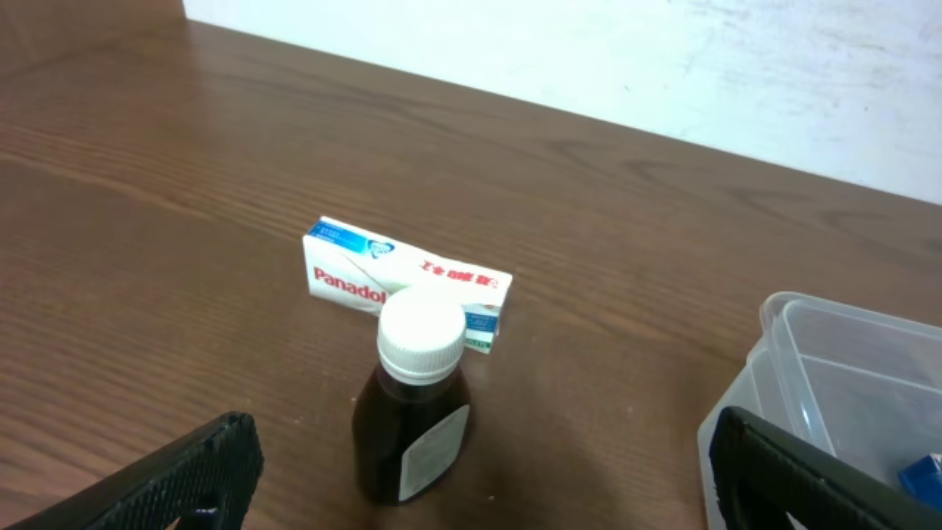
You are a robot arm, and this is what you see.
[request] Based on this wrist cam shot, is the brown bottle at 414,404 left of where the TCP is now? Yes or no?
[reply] Yes
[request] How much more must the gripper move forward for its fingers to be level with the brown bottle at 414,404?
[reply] ~0.06 m
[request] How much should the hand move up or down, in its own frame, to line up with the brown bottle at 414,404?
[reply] Down 0.05 m
